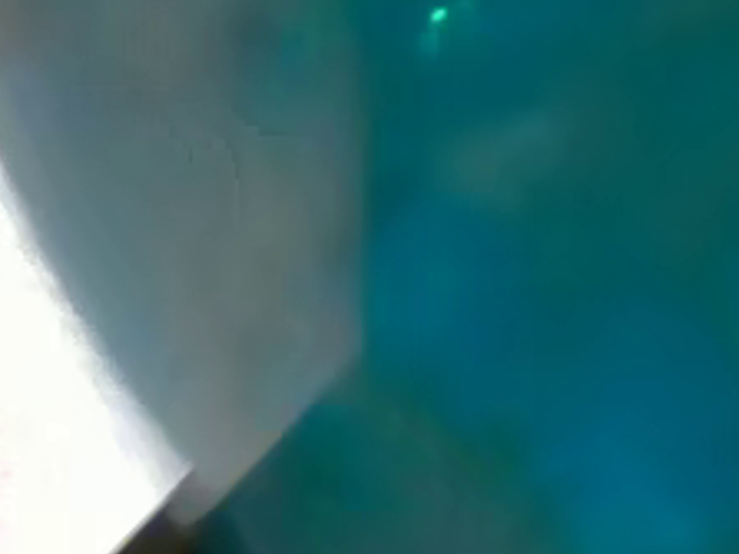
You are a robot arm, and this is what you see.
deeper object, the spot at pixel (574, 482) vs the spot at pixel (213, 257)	The spot at pixel (574, 482).
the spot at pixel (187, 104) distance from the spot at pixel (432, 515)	6.3 cm.
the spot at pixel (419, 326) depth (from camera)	11.5 cm.
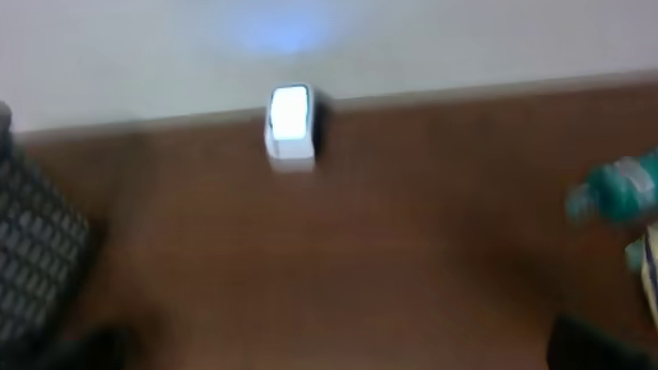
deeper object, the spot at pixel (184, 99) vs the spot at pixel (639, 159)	The spot at pixel (184, 99).
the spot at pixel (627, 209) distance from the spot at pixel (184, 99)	82.1 cm.
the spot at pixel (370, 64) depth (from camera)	77.1 cm.
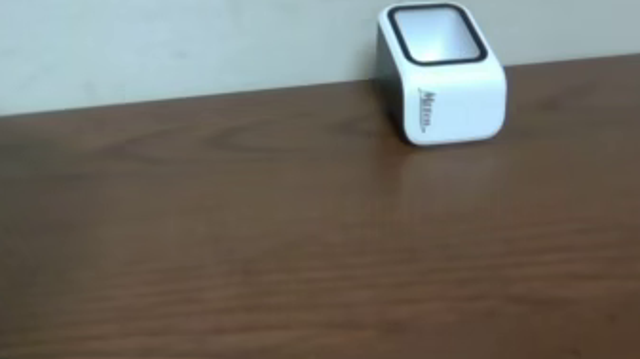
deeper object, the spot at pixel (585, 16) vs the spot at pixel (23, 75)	The spot at pixel (585, 16).
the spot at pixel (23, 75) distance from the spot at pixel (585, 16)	57.2 cm.
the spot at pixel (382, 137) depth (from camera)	52.5 cm.
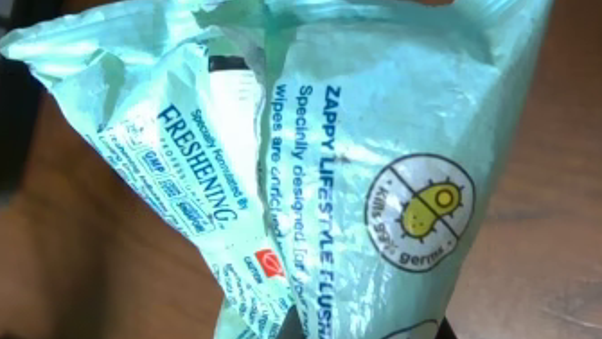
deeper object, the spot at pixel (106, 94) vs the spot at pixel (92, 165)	The spot at pixel (92, 165).
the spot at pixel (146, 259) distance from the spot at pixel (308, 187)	37.6 cm.
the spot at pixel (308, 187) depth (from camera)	7.2 cm.
